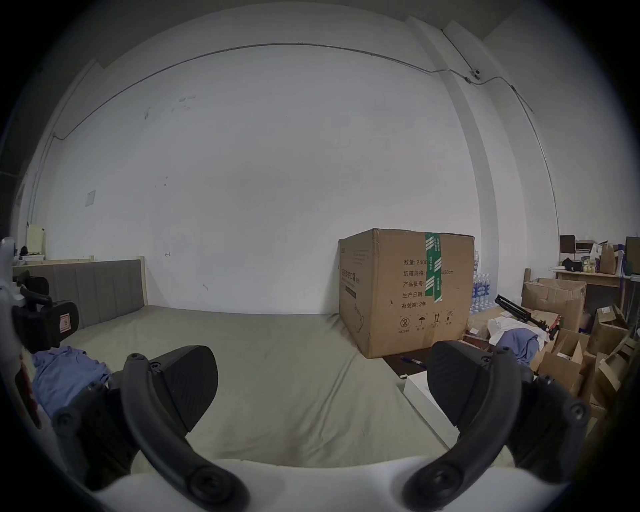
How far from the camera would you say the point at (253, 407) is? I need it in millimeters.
364 millimeters
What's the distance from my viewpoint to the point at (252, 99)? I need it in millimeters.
1156 millimeters
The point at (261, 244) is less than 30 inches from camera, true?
no
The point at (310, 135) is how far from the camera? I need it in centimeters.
121.9 centimeters
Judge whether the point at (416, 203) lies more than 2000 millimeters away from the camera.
no
